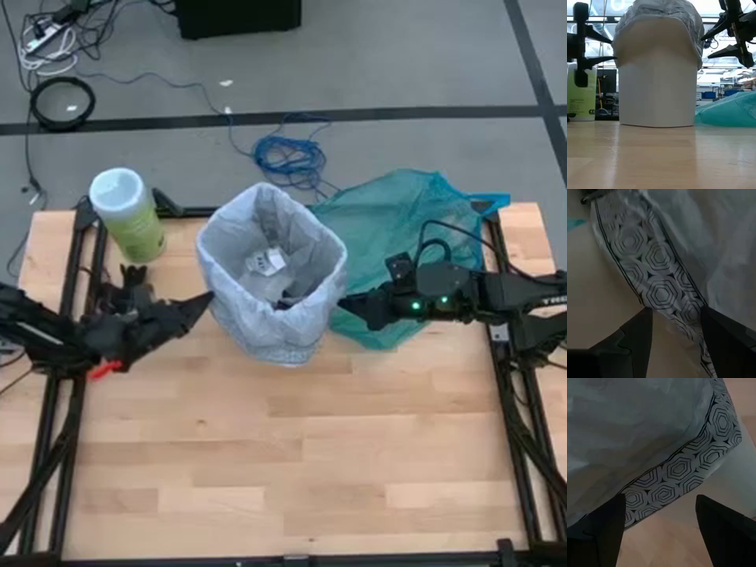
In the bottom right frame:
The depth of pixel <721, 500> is 29cm.
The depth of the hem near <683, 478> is 11cm.
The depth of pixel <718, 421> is 11cm.
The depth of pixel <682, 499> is 35cm.
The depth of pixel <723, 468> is 31cm.
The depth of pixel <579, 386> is 7cm.
